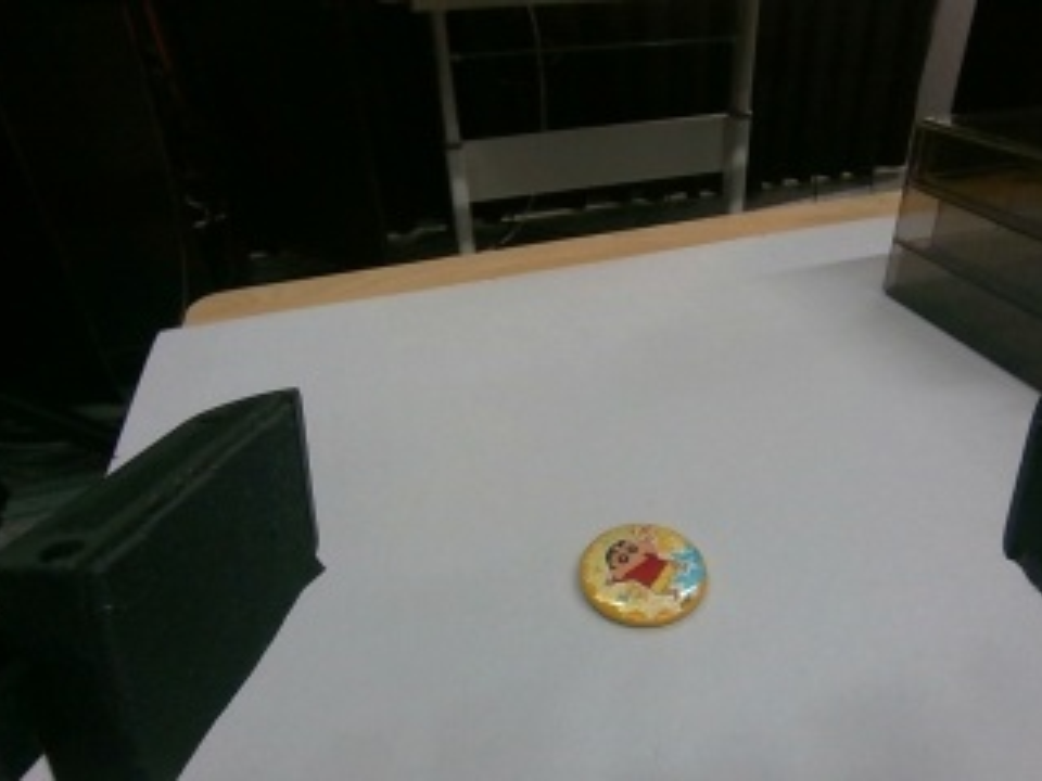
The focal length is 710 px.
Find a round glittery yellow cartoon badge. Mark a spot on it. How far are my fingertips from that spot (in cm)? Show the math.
Where the fingertips would meet: at (653, 438), depth ≈ 11.4 cm
Round glittery yellow cartoon badge: at (643, 571), depth ≈ 24.4 cm
Forward = object depth − fingertip depth = 24.4 − 11.4 = 13.0 cm
Right of the fingertips ≈ 0.8 cm
Down from the fingertips ≈ 5.4 cm
Distance = √(forward² + right² + down²) = √(13.0² + 0.8² + 5.4²) = 14.1 cm
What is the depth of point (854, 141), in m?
2.538
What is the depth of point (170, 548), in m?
0.063
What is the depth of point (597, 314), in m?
0.422
